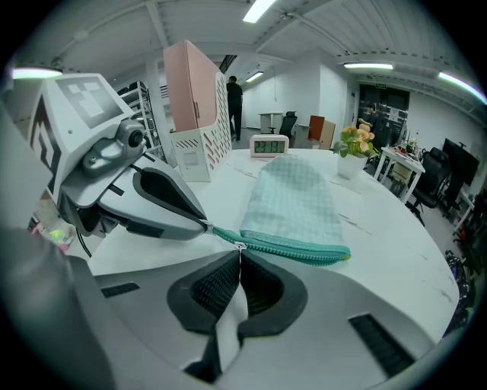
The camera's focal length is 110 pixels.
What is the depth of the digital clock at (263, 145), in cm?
37.5
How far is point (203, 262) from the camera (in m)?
0.079
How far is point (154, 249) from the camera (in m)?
0.133
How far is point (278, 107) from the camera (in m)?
3.168
